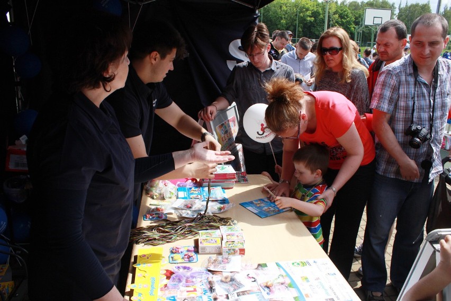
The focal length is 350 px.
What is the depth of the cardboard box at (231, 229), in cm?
179.3
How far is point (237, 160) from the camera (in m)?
2.869
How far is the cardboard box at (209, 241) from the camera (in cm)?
165.3
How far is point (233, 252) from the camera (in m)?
1.631
